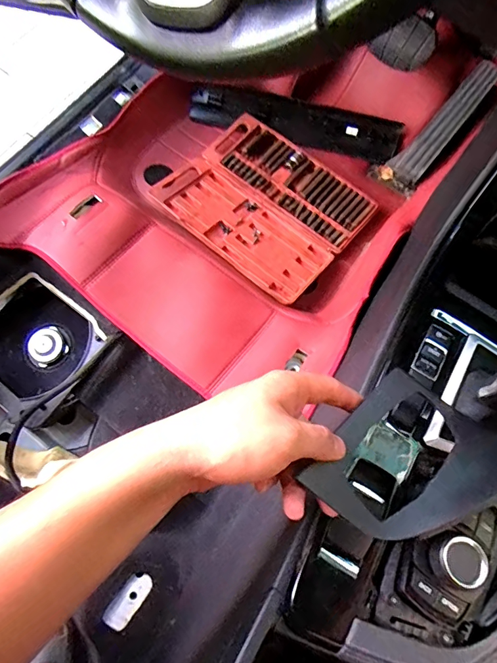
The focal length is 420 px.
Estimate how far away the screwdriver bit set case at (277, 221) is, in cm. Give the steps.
Endpoints: (203, 151), (335, 257)
Actual span: about 30.2 cm
Apparent span = sqrt((335 - 203)^2 + (257 - 151)^2) = 169 px
Distance = focal length * actual span / apparent span = 420 * 30.2 / 169 = 75.1 cm
